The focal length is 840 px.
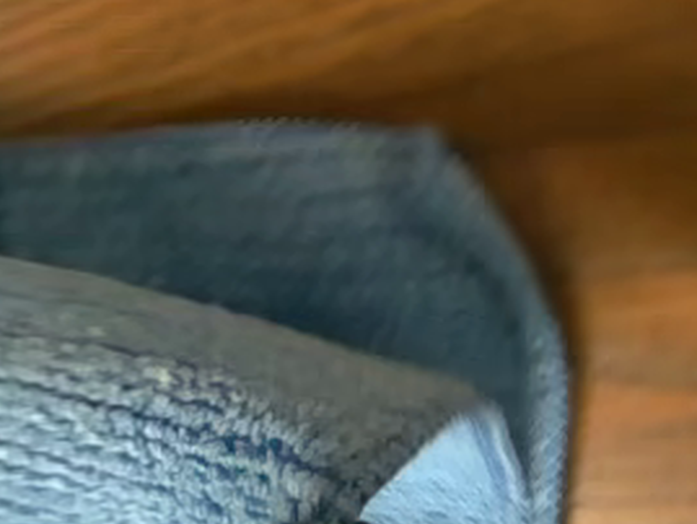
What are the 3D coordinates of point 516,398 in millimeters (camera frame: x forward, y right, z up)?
(158, 31, -25)

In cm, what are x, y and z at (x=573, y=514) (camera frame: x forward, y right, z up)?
(15.6, 4.2, -4.7)

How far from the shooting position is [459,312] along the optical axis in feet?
0.536

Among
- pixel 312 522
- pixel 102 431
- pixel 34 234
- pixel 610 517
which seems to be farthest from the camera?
pixel 34 234

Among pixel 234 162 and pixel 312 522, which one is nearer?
pixel 312 522

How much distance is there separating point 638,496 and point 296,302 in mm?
76

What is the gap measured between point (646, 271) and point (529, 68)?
0.138ft

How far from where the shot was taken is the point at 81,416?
0.177 m

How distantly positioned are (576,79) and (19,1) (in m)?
0.140

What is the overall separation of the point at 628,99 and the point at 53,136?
0.135 meters

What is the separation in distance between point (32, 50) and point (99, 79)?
0.077ft

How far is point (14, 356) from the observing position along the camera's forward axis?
0.594 feet

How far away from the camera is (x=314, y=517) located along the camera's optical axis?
93 millimetres

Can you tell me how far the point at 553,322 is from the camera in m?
0.156

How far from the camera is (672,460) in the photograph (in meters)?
0.149

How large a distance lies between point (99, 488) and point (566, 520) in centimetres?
9.7

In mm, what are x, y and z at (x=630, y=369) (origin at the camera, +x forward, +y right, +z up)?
(151, 50, -19)

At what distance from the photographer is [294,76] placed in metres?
0.177

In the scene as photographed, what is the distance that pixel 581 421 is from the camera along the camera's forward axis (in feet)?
0.509

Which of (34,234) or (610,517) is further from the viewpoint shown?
(34,234)

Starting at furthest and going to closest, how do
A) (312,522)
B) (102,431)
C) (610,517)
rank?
(102,431), (610,517), (312,522)

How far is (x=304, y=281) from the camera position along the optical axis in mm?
176

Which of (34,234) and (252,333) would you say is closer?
(252,333)
